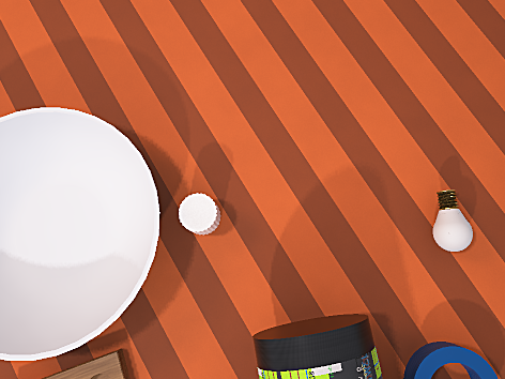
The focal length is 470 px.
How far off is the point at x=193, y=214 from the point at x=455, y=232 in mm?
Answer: 157
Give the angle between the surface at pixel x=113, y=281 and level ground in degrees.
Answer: 42
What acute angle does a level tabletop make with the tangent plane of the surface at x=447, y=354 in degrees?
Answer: 0
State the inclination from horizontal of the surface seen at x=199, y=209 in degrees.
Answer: 0
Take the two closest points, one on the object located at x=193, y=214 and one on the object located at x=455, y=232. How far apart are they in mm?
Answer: 134
